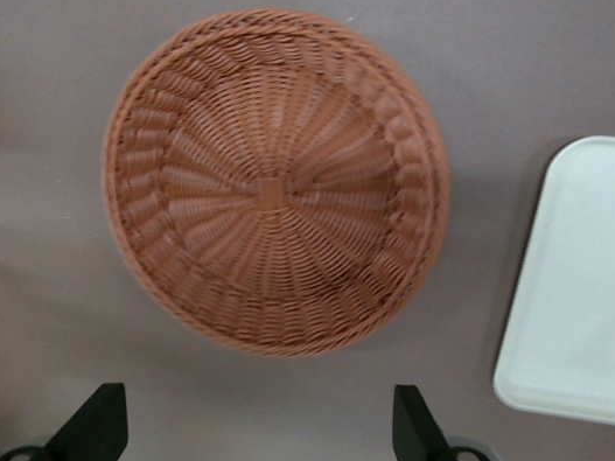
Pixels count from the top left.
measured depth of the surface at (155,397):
52.7 centimetres
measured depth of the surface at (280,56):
36.9 centimetres
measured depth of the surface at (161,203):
43.2 centimetres
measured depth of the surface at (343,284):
43.1 centimetres
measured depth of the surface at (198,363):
50.3 centimetres
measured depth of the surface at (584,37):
35.7 centimetres
